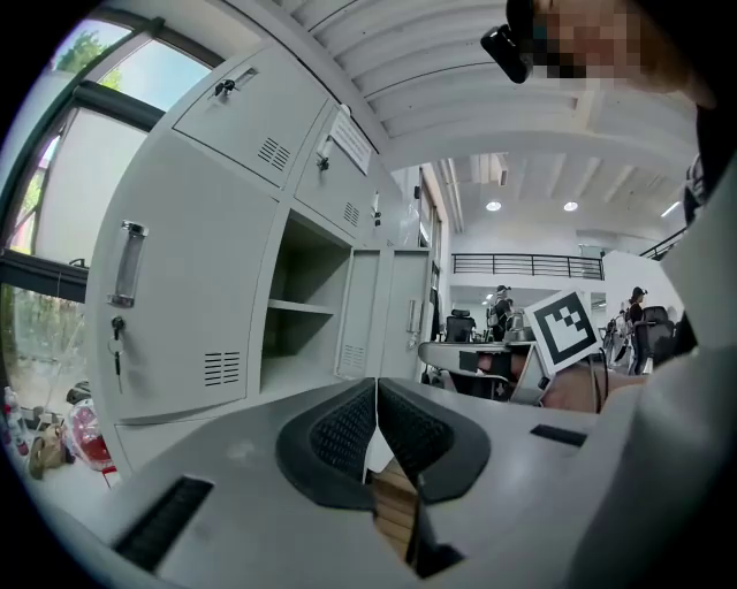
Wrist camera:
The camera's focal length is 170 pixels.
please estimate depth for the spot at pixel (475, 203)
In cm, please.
505
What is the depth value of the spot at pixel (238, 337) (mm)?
272
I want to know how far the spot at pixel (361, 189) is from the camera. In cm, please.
57
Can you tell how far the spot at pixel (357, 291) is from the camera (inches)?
21
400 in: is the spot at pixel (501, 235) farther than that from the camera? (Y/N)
N.
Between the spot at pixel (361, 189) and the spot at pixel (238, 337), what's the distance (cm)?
58
